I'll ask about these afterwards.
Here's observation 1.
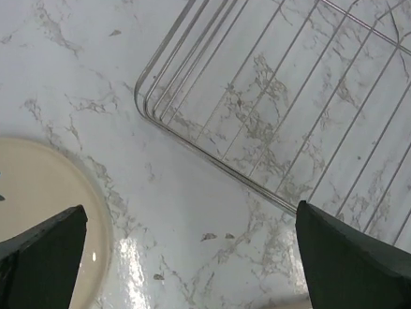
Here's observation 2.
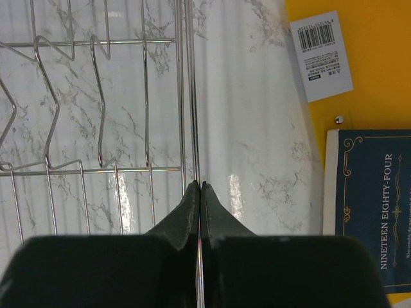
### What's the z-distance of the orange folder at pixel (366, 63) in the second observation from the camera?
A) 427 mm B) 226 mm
B

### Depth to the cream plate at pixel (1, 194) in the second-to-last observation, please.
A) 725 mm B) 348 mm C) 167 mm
B

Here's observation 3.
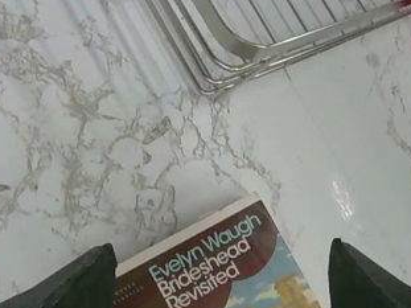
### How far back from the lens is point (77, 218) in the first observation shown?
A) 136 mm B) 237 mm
A

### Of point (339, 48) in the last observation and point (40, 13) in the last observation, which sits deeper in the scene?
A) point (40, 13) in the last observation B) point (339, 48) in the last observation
B

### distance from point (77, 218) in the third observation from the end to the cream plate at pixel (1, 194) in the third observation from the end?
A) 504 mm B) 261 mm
B

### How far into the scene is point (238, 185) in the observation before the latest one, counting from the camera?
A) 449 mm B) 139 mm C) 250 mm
C

